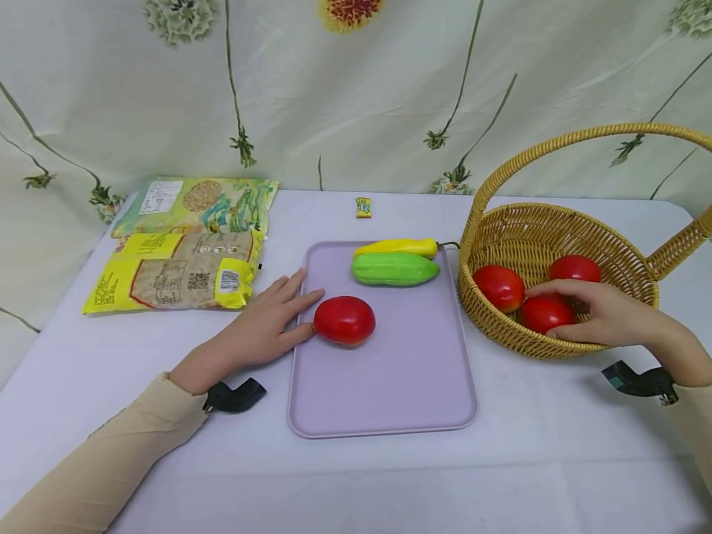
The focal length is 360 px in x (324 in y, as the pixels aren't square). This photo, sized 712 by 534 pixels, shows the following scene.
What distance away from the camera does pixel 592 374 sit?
42.7cm

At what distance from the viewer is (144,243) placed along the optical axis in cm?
53.6

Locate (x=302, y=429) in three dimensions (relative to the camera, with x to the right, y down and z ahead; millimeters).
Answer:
(-58, 199, 406)

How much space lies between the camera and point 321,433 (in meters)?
0.40

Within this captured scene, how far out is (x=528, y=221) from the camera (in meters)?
0.53

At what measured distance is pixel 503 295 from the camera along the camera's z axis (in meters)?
0.44

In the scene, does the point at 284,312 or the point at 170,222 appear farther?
the point at 170,222

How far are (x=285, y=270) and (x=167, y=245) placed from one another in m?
0.16

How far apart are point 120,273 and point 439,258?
1.424 feet

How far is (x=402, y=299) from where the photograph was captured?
501 mm

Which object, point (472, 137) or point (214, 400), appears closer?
point (214, 400)

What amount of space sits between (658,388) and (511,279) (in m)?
0.20

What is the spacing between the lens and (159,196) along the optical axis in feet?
2.03

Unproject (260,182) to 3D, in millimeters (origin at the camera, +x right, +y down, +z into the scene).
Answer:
(-164, -163, 644)

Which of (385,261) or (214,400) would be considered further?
(385,261)

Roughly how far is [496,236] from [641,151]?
0.966ft

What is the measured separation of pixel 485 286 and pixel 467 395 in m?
0.15

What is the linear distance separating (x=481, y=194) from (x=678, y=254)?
0.26 m

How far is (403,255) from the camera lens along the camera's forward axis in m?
0.51

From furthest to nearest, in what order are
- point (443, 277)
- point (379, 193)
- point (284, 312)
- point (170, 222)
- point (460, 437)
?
1. point (379, 193)
2. point (170, 222)
3. point (443, 277)
4. point (284, 312)
5. point (460, 437)

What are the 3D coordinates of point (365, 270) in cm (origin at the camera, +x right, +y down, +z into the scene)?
(1.4, 0.5, 49.1)

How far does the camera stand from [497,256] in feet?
1.80

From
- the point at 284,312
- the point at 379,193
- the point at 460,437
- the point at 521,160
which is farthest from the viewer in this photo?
the point at 379,193
